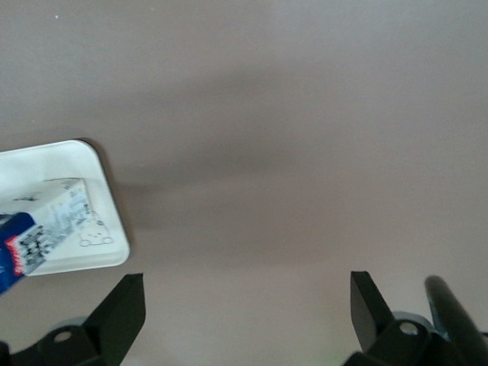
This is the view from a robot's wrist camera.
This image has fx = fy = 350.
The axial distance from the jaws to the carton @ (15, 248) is 23.8 centimeters.
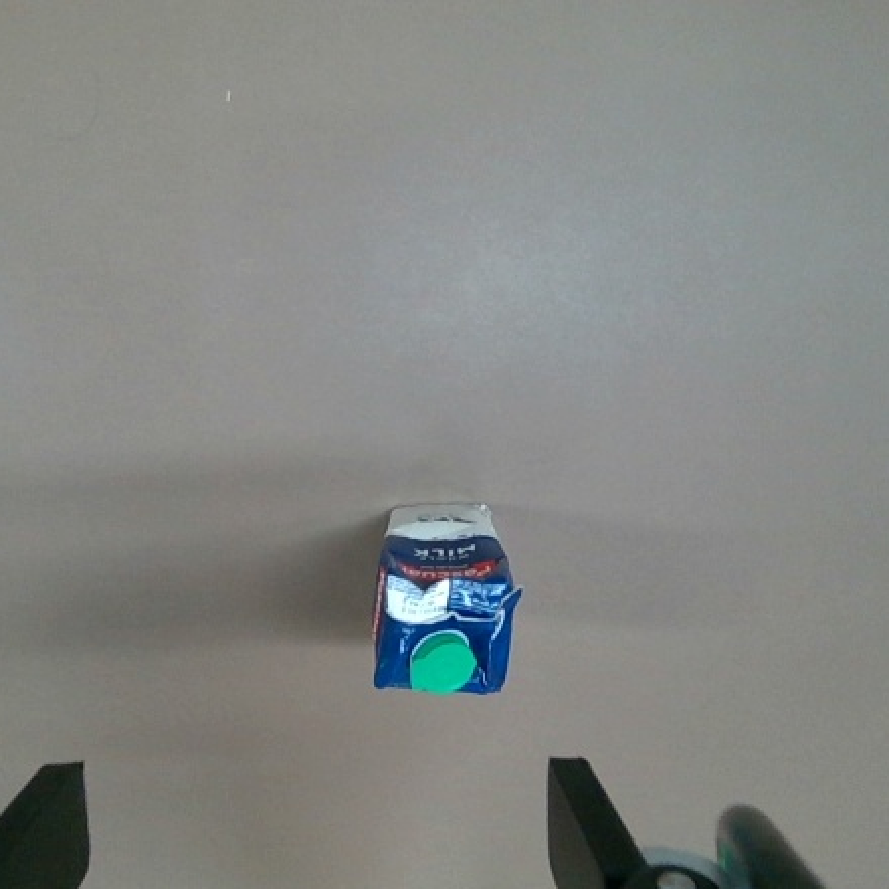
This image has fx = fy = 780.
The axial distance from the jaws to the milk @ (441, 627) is 23.0 centimeters.
